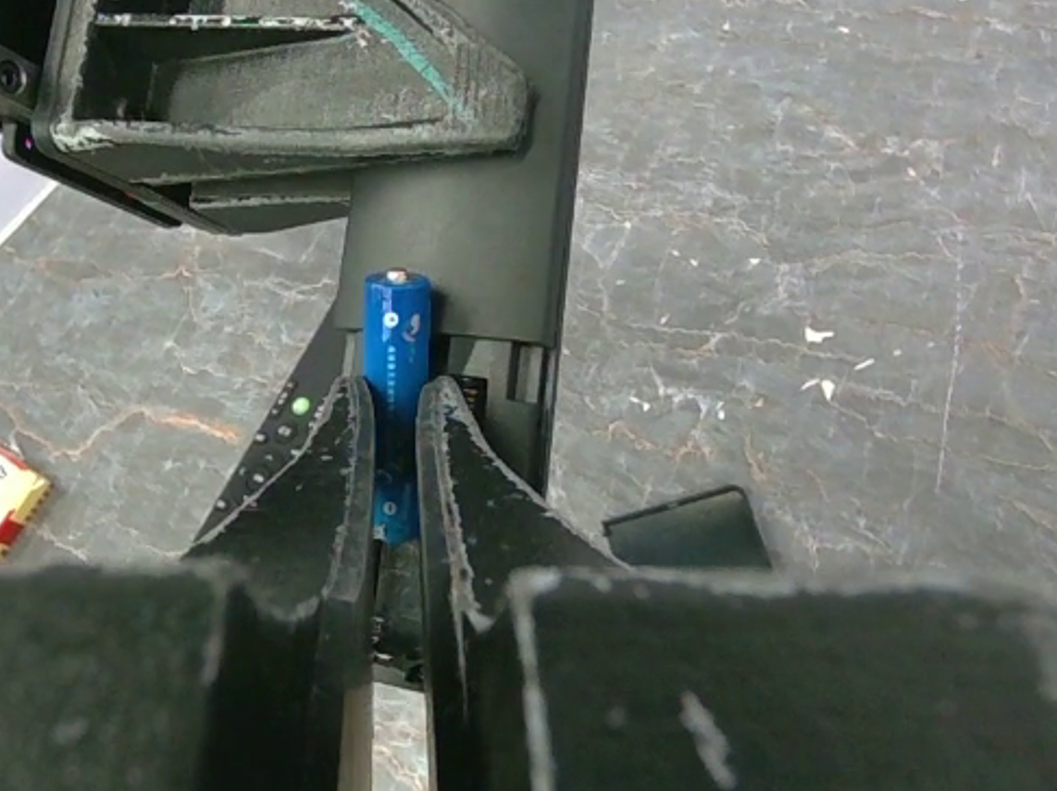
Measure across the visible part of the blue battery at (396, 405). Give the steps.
True size ~ 4.1 cm
Endpoints: (396, 270), (396, 542)
Size in pixels = 542 - 270 = 272 px
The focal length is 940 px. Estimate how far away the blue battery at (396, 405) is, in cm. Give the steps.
Distance = focal length * true size / size in pixels = 940 * 4.1 / 272 = 14.2 cm
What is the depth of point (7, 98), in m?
0.164
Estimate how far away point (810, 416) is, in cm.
37.1
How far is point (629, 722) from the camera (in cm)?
3.1
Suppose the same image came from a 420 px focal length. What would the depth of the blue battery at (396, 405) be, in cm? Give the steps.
Distance = focal length * true size / size in pixels = 420 * 4.1 / 272 = 6.3 cm
